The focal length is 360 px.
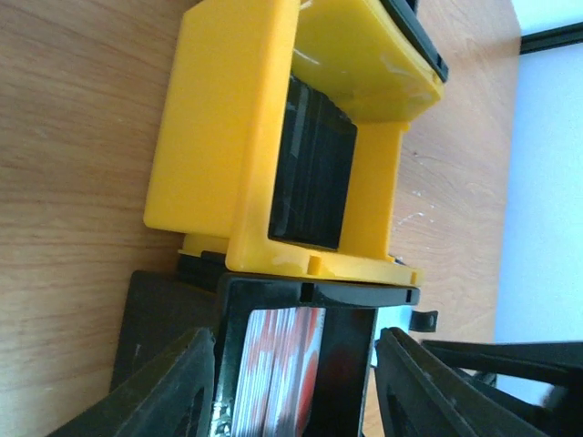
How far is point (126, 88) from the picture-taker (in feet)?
0.487

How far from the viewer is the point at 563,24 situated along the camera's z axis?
28.75 inches

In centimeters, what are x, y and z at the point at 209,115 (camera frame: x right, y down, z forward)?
(-2.9, -3.9, 13.2)

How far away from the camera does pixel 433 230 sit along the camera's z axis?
1.416ft

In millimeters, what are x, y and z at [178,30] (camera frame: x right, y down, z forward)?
(-51, -88, 165)

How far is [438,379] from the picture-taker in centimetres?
6.4

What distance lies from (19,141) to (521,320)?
894 mm

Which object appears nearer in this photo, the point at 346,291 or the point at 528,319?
the point at 346,291

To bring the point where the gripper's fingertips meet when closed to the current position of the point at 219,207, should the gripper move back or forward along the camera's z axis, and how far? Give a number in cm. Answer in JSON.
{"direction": "forward", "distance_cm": 2.7}

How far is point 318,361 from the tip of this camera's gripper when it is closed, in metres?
0.142

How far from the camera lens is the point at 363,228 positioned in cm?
24.5

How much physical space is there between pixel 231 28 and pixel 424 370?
0.127 metres

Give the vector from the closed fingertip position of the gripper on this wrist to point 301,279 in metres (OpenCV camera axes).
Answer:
(0.003, -0.014, 0.028)

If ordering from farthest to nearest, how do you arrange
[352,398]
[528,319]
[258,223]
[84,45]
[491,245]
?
[528,319], [491,245], [352,398], [84,45], [258,223]

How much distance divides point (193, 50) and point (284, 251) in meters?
0.093

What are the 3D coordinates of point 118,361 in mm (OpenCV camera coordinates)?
(-72, 60, 149)

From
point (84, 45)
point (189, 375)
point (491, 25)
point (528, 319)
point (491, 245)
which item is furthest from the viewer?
point (528, 319)

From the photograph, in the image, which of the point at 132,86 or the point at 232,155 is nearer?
the point at 232,155

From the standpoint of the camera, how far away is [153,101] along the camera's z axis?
0.519ft

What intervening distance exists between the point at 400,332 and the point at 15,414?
0.139 meters

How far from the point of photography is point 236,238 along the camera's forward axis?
109 mm

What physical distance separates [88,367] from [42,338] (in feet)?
0.076

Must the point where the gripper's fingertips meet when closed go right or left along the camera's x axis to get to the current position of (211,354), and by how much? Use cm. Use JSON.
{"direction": "left", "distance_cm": 2.2}

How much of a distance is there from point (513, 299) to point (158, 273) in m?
0.831

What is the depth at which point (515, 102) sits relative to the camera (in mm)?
763

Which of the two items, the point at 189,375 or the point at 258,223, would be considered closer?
the point at 189,375

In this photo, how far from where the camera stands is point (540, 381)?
5.91 inches
